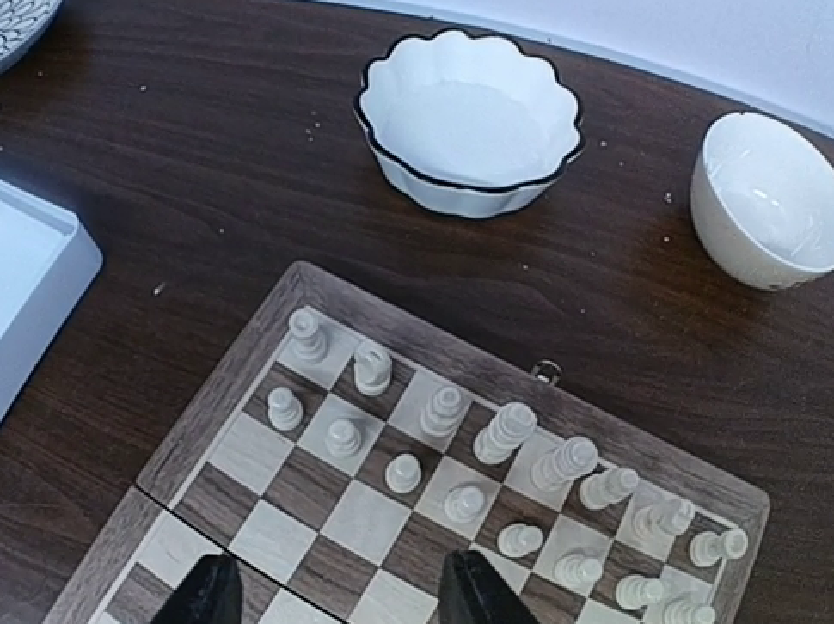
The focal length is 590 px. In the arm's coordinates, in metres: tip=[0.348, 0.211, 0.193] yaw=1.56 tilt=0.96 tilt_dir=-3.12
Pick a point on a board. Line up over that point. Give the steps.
Board: at (341, 554)
Where the gripper would land: (361, 586)
Gap right in the picture ~ -0.008 m
Gap up in the picture ~ 0.015 m
Picture right, in the arm's axes = (cos(yaw), sin(yaw)) = (cos(1.56), sin(1.56)) = (0.011, 1.000)
Picture up, in the arm's axes = (-sin(yaw), cos(yaw)) = (-1.000, 0.011)
Move = gap right * picture right + gap up * picture up = -0.008 * (0.011, 1.000) + 0.015 * (-1.000, 0.011) = (-0.015, -0.008) m
New position = tip + move = (0.348, 0.211) + (-0.015, -0.008) = (0.333, 0.203) m
Length of the move = sqrt((-0.015)**2 + (-0.008)**2) = 0.017 m
Lined up to begin with (within 0.02 m)? 0.017 < 0.02, so yes
